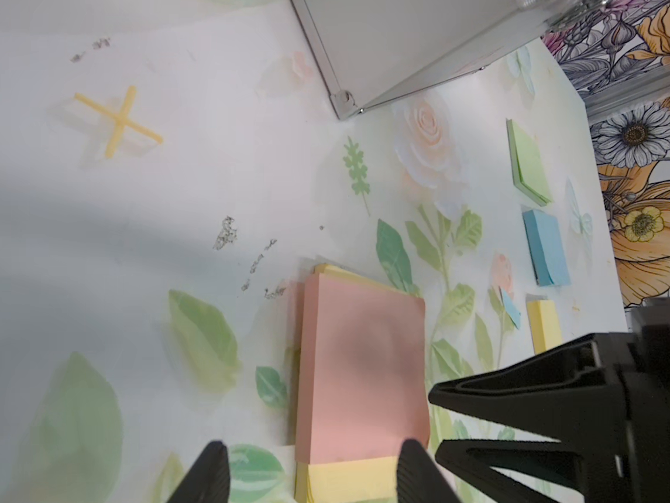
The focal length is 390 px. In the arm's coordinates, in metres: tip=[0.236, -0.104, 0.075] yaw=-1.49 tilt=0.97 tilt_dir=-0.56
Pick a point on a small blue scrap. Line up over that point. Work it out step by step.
Small blue scrap: at (542, 226)
Spot straight below the gripper: (188, 422)
Offset right in the image ≈ 0.388 m
Offset up in the image ≈ 0.147 m
Image right, in the arm's axes = (cos(yaw), sin(yaw)) = (cos(-1.49), sin(-1.49)) = (0.081, -0.997)
Image up, in the arm's axes = (-sin(yaw), cos(yaw)) = (0.997, 0.081)
Move = offset right × image right + offset up × image up = 0.388 × (0.081, -0.997) + 0.147 × (0.997, 0.081) = (0.178, -0.375) m
Goal = tip + move = (0.236, -0.104) + (0.178, -0.375) = (0.414, -0.479) m
Distance to move = √(0.178² + (-0.375)²) = 0.415 m
Lined up before moving (within 0.02 m)? 0.415 ≥ 0.02, so no
